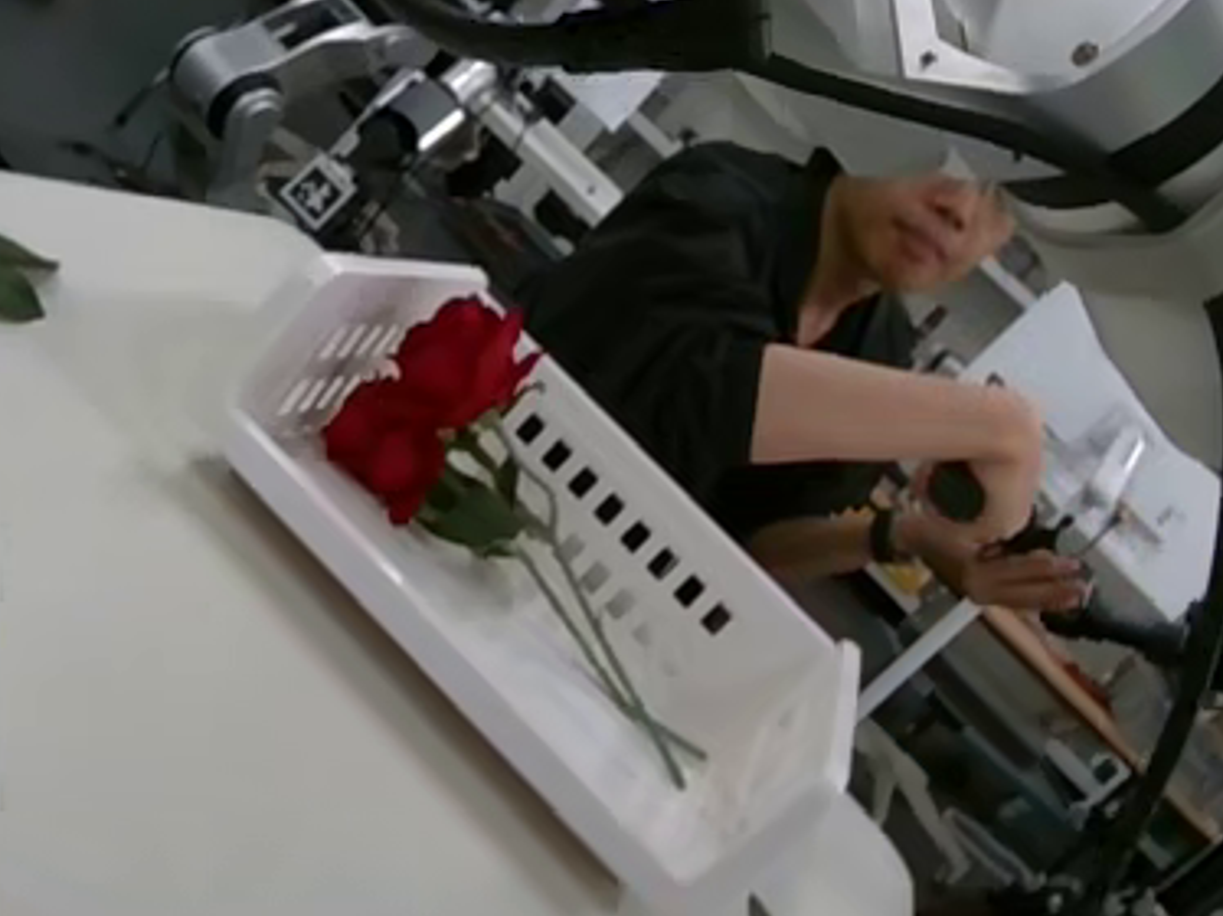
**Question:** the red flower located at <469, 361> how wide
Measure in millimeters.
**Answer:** 76

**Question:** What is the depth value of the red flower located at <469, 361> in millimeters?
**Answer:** 702

